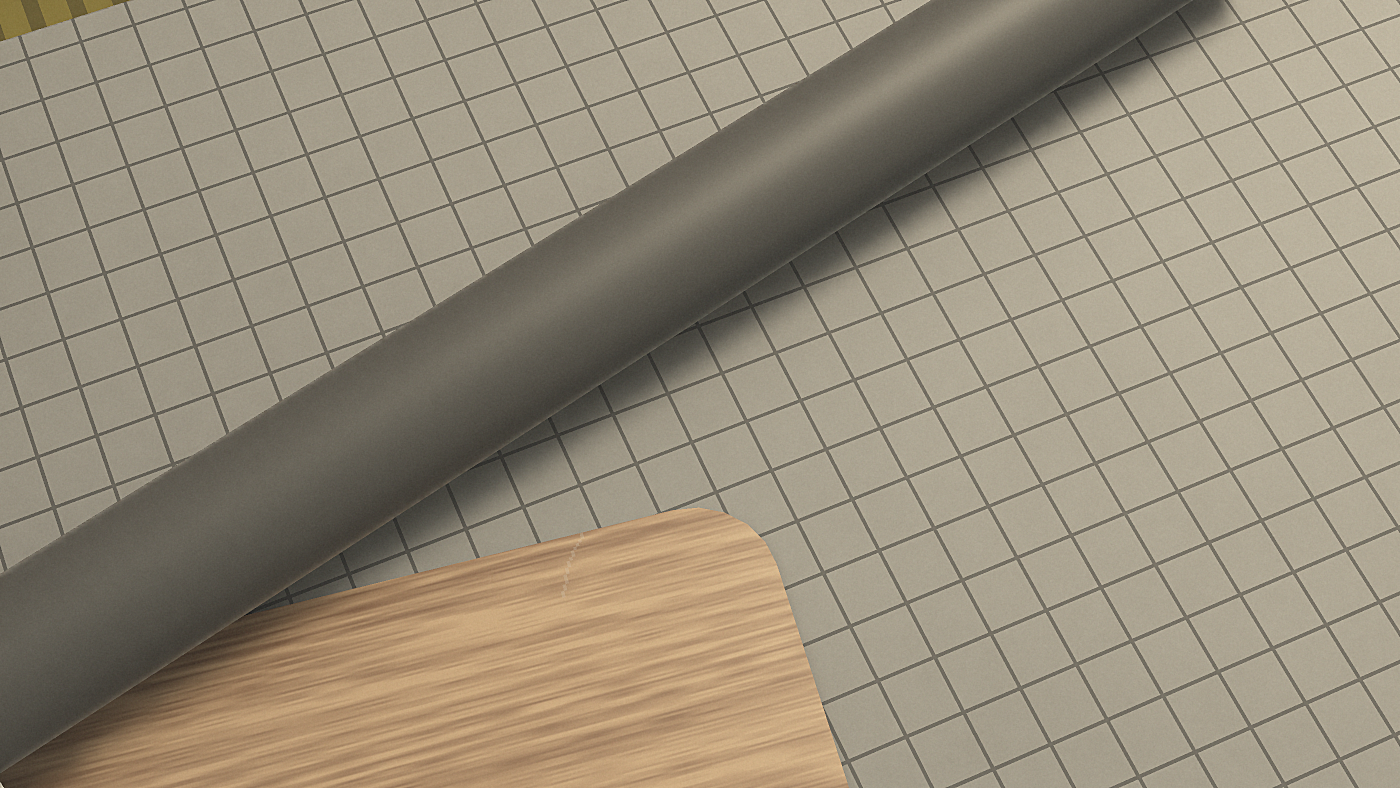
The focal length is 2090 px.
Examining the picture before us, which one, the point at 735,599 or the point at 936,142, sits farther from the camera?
the point at 936,142

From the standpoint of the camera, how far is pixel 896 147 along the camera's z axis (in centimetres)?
35.0

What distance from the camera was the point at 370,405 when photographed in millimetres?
319

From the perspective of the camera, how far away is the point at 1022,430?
1.146ft

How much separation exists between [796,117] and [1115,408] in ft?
0.237

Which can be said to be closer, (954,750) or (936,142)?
(954,750)

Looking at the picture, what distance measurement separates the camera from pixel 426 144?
0.374 m

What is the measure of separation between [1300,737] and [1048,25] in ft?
0.413

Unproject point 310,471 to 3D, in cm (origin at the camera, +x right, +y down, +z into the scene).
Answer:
(-5.9, 1.2, 31.5)

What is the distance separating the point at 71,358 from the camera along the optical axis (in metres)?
0.352

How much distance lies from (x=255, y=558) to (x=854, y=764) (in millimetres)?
96

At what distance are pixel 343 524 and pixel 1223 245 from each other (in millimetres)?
161

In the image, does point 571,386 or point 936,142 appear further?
point 936,142

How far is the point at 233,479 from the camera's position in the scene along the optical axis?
1.027ft

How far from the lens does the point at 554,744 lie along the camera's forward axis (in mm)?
321

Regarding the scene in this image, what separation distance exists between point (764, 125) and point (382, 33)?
0.272 feet

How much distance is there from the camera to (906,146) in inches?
13.82

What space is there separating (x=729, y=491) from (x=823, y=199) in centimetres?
5.1

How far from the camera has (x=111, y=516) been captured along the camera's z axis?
12.29 inches

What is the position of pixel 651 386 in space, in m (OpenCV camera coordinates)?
(-0.008, -0.001, 0.352)

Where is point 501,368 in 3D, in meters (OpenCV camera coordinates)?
(-0.031, -0.004, 0.325)
